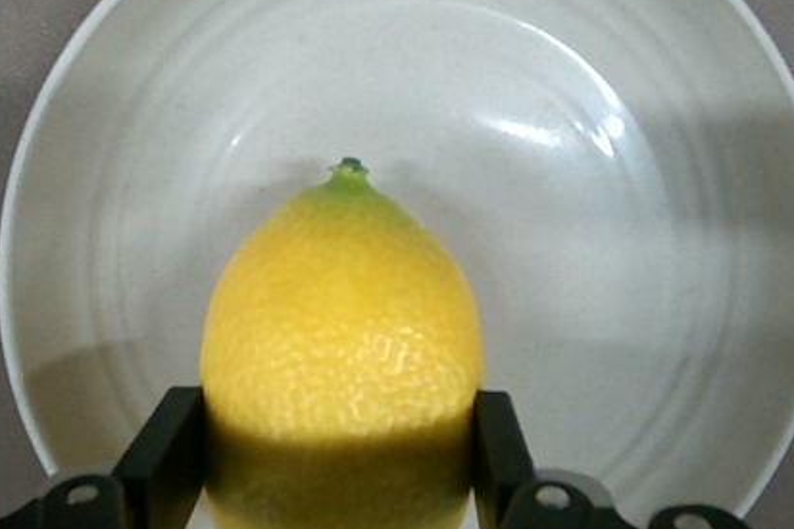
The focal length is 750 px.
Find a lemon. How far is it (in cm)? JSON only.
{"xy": [343, 360], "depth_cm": 13.4}
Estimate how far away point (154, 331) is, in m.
0.185
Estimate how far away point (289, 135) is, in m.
0.187
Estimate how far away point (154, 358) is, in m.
0.185
